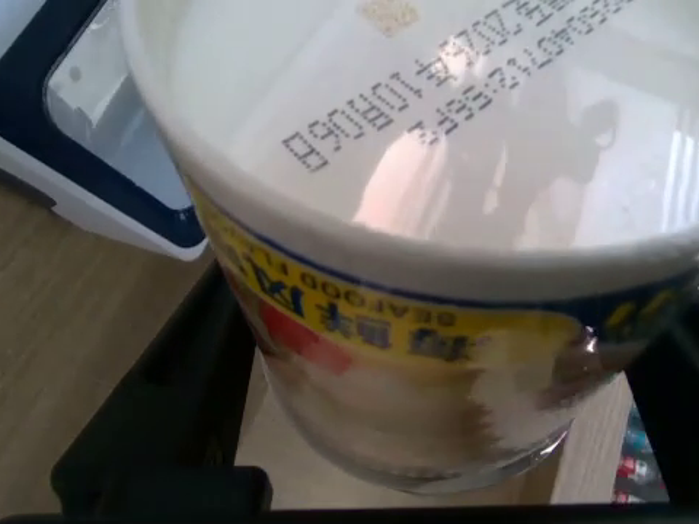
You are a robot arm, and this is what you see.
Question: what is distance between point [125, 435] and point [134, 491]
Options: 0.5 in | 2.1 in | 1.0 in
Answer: 0.5 in

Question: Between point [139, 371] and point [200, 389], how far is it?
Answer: 0.5 in

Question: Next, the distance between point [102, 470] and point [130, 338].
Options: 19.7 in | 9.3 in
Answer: 9.3 in

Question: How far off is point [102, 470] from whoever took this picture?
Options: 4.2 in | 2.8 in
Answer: 2.8 in

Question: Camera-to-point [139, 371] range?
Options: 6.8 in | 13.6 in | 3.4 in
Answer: 3.4 in

